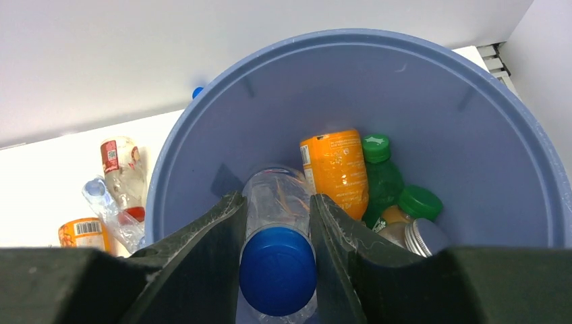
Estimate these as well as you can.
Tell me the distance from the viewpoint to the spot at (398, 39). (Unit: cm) 21.2 cm
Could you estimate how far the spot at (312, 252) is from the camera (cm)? 10.5 cm
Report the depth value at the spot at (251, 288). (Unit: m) 0.098 m
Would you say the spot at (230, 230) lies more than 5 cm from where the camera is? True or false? true
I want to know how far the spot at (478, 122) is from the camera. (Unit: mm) 202 mm
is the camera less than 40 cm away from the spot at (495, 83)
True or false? true
